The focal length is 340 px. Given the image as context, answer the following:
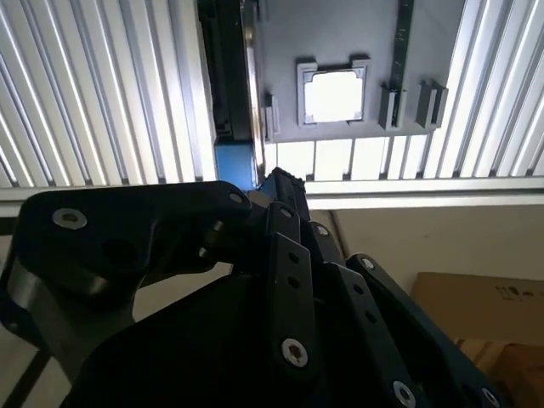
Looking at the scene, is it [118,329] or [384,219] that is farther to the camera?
[384,219]

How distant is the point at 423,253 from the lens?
1441 millimetres

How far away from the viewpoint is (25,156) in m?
0.34

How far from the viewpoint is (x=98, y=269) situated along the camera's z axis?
0.206ft

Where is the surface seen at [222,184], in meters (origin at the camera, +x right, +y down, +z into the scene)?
(-0.016, -0.007, 0.110)

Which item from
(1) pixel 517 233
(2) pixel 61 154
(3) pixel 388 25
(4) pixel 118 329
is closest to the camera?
(4) pixel 118 329

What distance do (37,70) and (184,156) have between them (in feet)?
0.48

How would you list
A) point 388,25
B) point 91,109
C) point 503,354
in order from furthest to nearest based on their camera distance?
point 503,354 > point 91,109 > point 388,25

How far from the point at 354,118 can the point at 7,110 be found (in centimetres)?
32.9

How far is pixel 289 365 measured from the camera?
6.0 centimetres

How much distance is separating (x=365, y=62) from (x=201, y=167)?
0.19 metres

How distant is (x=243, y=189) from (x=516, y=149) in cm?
31.8

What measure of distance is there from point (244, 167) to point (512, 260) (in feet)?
5.59

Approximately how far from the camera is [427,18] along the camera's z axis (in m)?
0.27

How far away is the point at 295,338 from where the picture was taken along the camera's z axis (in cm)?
6.6

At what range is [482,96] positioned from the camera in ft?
1.04

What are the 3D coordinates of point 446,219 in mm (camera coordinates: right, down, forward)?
(704, 52, 1348)

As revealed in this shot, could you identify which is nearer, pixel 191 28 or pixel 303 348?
pixel 303 348

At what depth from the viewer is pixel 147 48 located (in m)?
0.29

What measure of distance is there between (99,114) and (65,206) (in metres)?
0.29

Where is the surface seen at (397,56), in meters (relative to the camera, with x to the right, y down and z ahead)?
(0.106, -0.127, 0.282)

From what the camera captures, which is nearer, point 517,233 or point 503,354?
point 503,354

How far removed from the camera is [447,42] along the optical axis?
0.29 m
